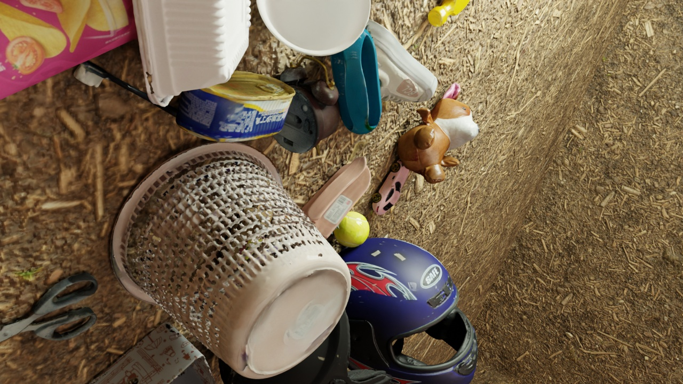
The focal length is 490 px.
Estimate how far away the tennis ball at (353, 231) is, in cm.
89.4
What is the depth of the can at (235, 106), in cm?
50.9
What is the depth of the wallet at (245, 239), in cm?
70.0
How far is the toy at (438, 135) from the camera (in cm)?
95.9
